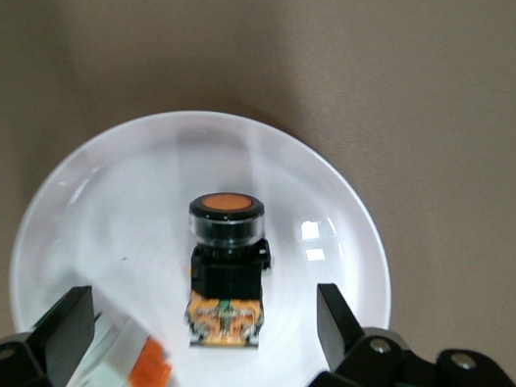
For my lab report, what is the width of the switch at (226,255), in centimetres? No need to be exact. 3 cm
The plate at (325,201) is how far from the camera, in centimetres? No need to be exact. 18 cm
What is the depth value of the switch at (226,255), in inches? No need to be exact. 7 in
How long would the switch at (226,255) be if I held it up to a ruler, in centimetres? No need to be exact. 7 cm
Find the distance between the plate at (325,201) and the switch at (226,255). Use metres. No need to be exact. 0.05 m
